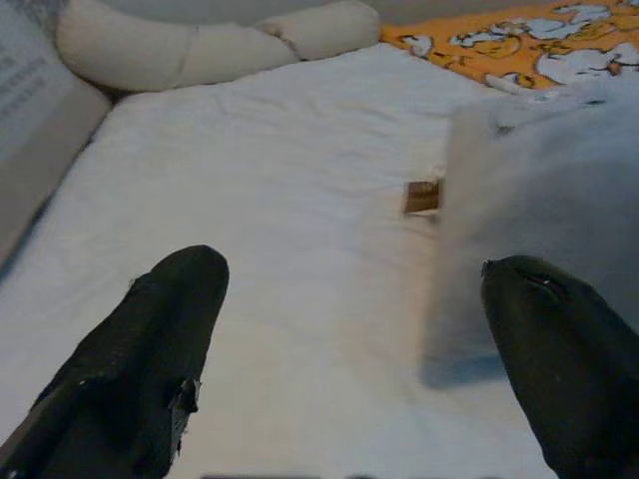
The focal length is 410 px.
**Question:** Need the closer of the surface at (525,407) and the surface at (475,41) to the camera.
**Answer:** the surface at (525,407)

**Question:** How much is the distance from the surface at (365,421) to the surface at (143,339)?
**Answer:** 22.4 centimeters

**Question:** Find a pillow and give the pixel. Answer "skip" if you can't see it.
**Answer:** (539,170)

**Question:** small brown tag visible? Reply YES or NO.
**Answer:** YES

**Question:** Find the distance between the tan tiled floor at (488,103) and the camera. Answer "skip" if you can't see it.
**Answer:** skip

